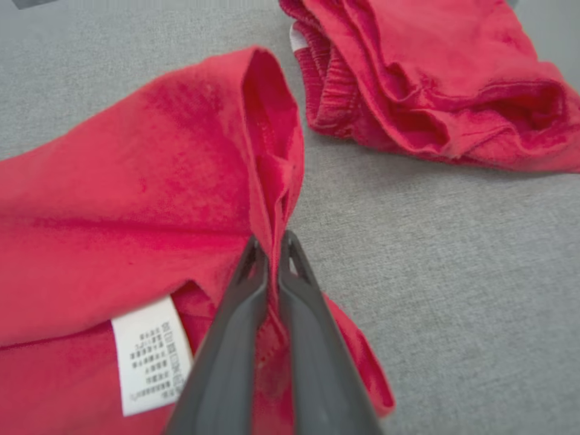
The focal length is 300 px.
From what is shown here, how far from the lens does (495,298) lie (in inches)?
5.50

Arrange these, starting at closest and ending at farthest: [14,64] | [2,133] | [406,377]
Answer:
1. [406,377]
2. [2,133]
3. [14,64]

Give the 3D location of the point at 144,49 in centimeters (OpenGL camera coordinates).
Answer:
(-10.5, 12.1, -20.2)

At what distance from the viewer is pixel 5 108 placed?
17.0 centimetres

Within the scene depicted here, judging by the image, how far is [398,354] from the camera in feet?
0.42

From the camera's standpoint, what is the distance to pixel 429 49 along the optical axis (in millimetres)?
145

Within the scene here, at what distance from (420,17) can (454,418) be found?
0.19 metres

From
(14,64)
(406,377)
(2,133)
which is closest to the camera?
(406,377)

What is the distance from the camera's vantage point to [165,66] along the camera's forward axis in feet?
0.63

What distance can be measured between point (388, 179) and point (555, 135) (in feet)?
0.27

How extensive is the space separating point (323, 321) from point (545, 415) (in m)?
0.12

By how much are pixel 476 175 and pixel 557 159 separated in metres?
0.04

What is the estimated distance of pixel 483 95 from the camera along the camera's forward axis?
0.481 feet

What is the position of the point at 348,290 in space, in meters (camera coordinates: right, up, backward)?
(0.026, -0.033, -0.136)

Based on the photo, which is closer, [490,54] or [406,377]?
[406,377]

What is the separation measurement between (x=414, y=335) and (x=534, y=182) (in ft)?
0.37

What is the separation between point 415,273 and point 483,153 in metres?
0.07

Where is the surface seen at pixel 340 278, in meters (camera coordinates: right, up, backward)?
(0.022, -0.028, -0.138)

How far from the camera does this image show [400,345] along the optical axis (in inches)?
5.04

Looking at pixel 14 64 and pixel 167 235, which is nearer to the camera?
pixel 167 235

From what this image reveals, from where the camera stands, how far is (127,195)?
0.12m

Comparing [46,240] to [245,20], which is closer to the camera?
[46,240]

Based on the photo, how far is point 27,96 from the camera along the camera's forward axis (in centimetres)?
17.5
